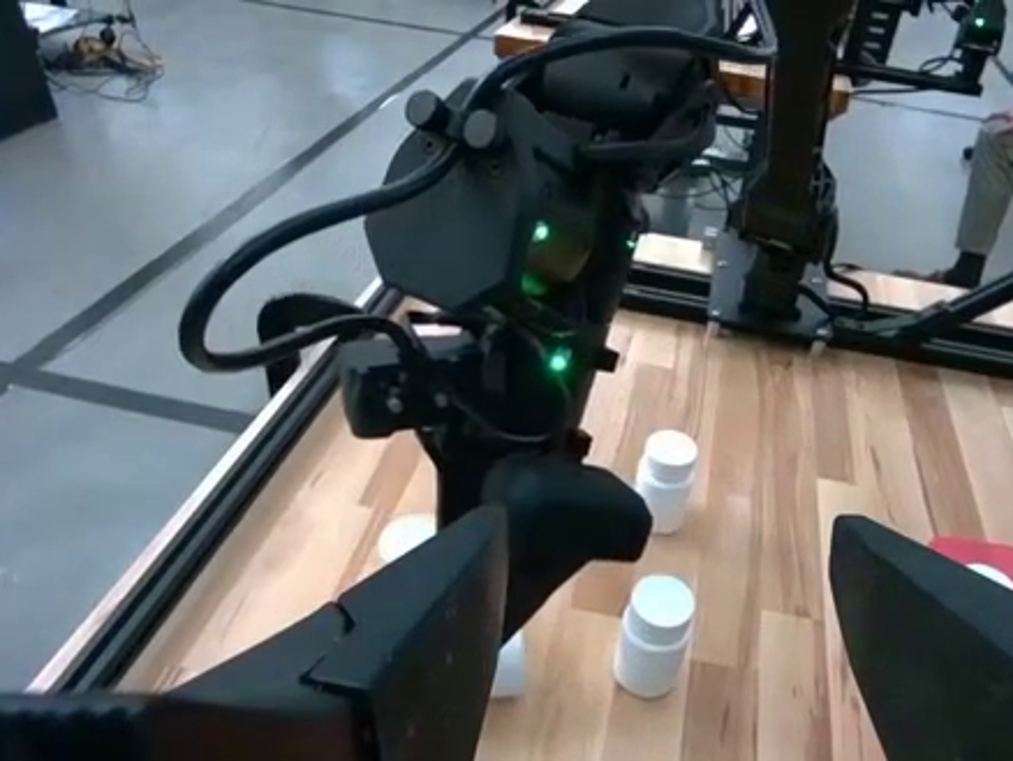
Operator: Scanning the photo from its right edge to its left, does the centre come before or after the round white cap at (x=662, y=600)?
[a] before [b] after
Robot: b
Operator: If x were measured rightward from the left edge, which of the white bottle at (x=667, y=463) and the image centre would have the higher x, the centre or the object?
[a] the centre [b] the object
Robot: b
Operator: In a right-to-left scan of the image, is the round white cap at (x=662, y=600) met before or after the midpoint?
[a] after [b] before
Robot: b
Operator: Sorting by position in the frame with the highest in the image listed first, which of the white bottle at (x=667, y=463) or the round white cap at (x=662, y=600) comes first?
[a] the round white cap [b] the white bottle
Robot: b
